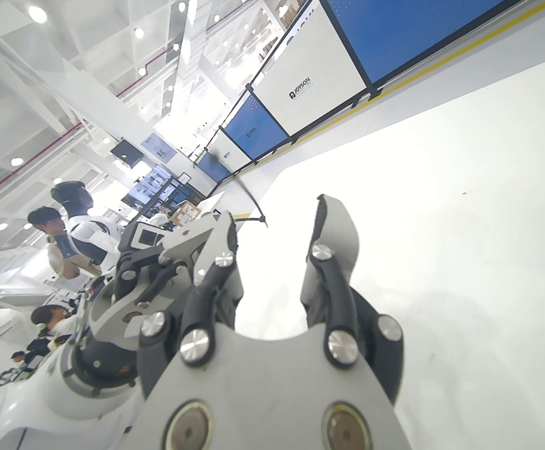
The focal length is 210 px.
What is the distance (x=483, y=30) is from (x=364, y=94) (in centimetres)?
89.7

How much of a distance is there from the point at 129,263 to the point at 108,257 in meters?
1.637

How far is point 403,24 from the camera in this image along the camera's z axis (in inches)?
61.37

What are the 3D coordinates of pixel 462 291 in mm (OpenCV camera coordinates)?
(167, 68, 174)

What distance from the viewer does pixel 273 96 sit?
8.402ft

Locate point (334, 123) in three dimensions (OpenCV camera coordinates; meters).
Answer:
(0.681, -1.075, 2.242)

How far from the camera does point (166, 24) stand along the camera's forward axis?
4.003 m

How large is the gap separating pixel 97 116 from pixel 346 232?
528.4 centimetres

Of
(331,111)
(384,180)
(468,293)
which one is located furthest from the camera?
(331,111)

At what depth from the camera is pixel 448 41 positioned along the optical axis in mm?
1523

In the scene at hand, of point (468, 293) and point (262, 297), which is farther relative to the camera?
point (262, 297)

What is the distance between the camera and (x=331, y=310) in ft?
0.221

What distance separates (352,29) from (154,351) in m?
2.507

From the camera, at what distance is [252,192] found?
2.787 metres

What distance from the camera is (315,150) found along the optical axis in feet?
7.181

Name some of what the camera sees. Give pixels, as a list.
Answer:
- zip tie (253, 201)

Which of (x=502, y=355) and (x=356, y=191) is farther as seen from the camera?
(x=356, y=191)

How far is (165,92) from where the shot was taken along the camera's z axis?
5.003 m
